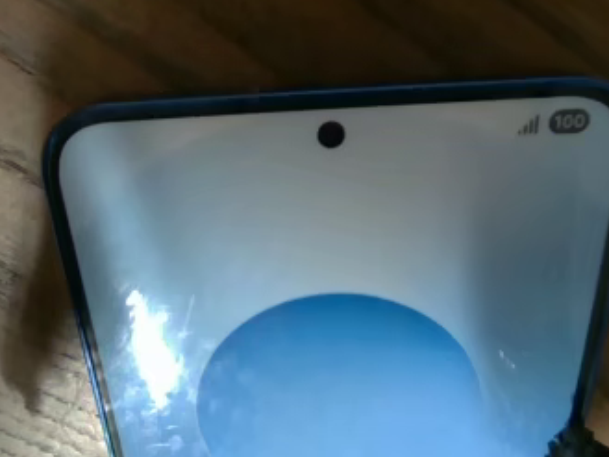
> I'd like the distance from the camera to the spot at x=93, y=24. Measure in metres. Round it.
0.08 meters
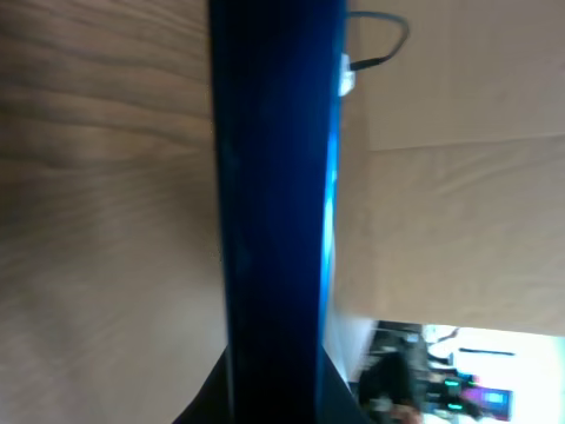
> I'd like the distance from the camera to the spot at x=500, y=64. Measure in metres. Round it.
0.73 meters
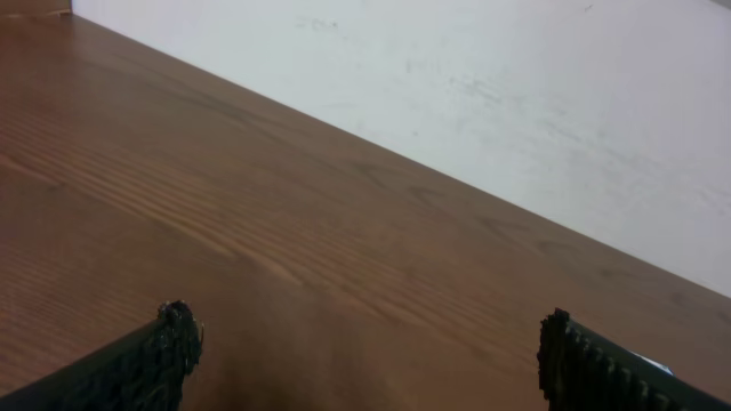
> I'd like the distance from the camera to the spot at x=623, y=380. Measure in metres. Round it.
0.07 meters
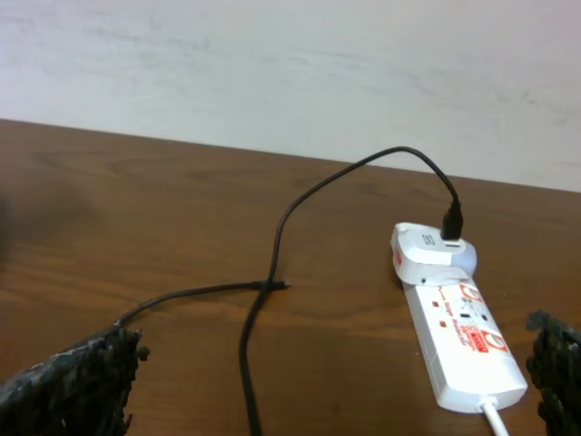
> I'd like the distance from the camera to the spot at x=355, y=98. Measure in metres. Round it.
0.55 meters
